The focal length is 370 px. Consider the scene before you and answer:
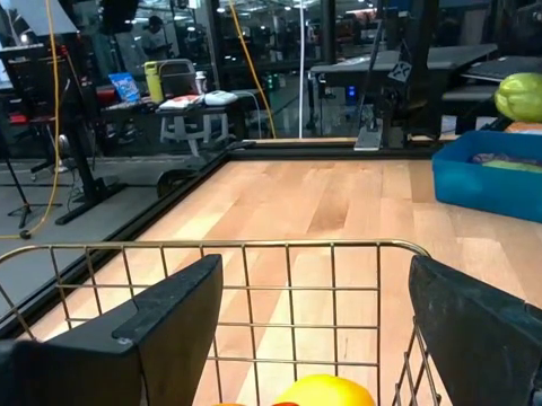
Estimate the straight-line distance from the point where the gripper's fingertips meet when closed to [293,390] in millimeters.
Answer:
145

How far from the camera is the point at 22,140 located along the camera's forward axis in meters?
3.273

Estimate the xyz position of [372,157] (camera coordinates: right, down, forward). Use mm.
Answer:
(207, -94, 742)

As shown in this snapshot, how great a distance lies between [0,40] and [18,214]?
1.508m

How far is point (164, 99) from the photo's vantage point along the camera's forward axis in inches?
86.06

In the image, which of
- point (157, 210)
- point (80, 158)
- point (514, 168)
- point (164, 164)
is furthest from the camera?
point (164, 164)

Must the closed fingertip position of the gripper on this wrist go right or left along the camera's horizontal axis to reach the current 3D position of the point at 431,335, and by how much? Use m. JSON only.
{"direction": "right", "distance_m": 0.026}

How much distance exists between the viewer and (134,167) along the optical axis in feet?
10.893

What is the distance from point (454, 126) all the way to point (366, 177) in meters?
0.551

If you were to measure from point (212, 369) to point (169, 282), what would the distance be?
9.94 inches

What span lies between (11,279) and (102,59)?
6.062ft

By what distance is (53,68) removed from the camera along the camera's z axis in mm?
2047

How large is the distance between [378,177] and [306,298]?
35.3cm

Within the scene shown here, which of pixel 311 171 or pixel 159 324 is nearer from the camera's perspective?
pixel 159 324

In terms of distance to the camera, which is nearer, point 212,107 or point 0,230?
point 212,107

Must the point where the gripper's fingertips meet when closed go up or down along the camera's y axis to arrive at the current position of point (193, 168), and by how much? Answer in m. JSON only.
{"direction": "up", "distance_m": 0.087}

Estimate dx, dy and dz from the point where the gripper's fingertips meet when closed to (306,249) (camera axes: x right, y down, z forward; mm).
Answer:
(30, 39, 349)

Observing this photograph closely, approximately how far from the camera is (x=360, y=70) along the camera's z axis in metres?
1.085

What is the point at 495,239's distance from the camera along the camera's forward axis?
429mm

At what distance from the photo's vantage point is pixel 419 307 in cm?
9.8

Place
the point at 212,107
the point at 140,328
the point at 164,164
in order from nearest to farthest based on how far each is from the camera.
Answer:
the point at 140,328 < the point at 212,107 < the point at 164,164

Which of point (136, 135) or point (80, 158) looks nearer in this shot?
point (80, 158)

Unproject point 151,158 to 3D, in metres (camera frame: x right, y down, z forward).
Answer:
(-1.118, -0.420, 3.497)

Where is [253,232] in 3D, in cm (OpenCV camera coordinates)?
(-2.4, 4.2, 51.7)

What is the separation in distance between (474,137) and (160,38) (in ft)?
9.314

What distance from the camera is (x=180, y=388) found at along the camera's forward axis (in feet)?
0.247

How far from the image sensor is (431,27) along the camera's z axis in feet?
2.014
